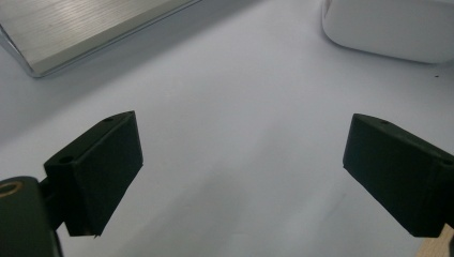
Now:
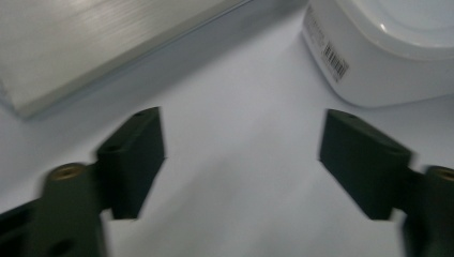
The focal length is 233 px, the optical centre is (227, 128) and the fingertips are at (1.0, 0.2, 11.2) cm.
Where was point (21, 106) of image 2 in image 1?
[35, 63]
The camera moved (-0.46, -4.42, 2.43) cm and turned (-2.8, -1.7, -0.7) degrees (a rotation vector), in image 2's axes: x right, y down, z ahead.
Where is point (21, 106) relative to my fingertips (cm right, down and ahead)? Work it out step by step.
In image 1: (35, 63)
Lens distortion: small
Corrected for the turn = (35, 63) rotated by (2.8, 1.7, 0.7) degrees = (44, 50)
Parallax in y = 50 − 106 = -56 px
Pixels from centre = 50 − 128 = -78 px
Depth = (focal length × move down − pixels from centre × move ahead) ÷ parallax = (233 × (-4.42) − (-78) × 2.43) ÷ (-56) = (-1029.86 − (-189.54)) ÷ (-56) = -840.32 ÷ (-56) = 15.0 cm
Right of the camera = (x − centre x) × depth ÷ focal length = (21 − 227) × 15.0 ÷ 233 = -13.3 cm
Down from the camera = (y − centre y) × depth ÷ focal length = (106 − 128) × 15.0 ÷ 233 = -1.4 cm
From the fingertips = (right, down, depth) − fingertips = (-13.3, -1.4, 15.0) − (1.0, 0.2, 11.2) = (-14.3, -1.6, 3.8) cm
Between the fingers? no
